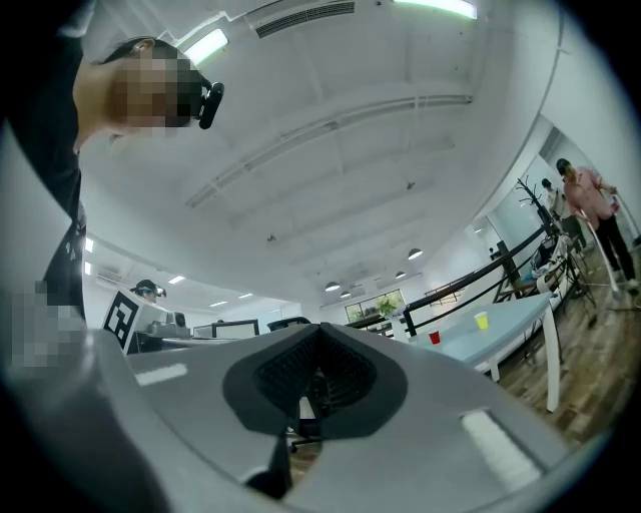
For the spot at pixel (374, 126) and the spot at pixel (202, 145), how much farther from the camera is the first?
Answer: ~56 centimeters
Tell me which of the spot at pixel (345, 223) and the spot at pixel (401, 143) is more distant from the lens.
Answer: the spot at pixel (345, 223)
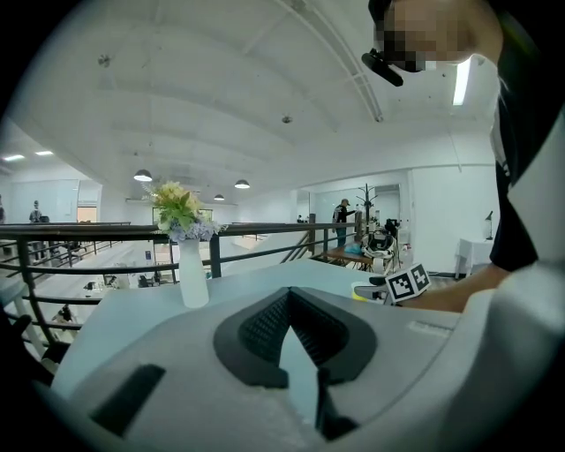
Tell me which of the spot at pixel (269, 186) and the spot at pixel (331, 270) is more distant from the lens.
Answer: the spot at pixel (269, 186)
